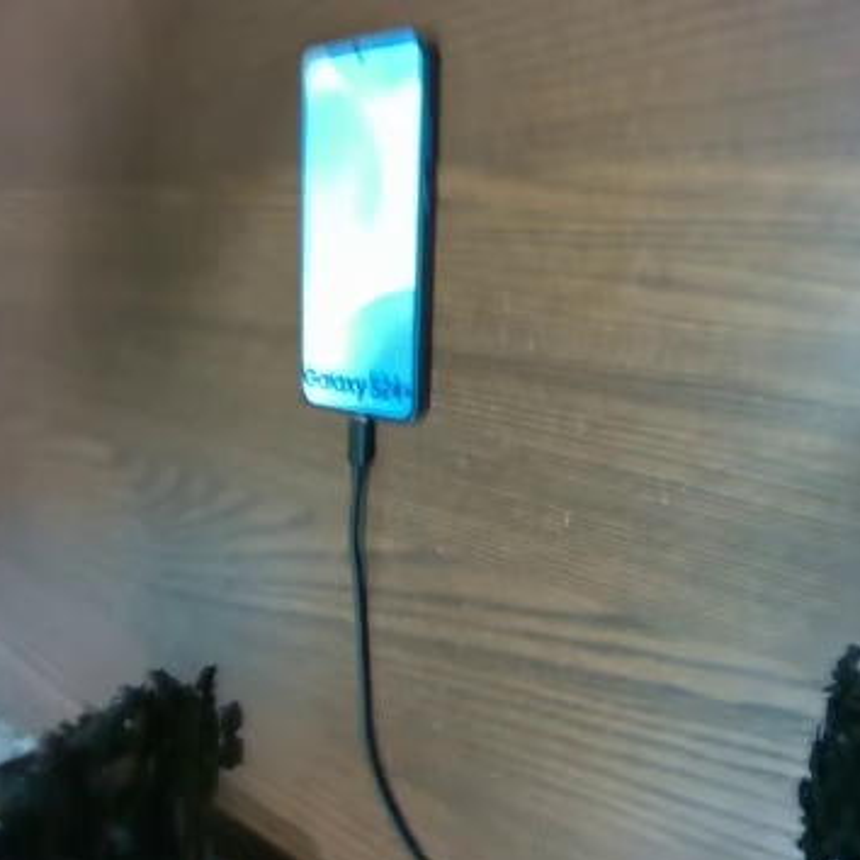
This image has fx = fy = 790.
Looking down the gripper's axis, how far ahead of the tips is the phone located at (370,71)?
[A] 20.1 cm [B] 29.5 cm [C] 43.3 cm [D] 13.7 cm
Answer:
B
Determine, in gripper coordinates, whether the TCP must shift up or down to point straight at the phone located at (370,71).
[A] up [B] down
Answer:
A
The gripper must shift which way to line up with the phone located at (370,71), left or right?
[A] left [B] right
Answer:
A
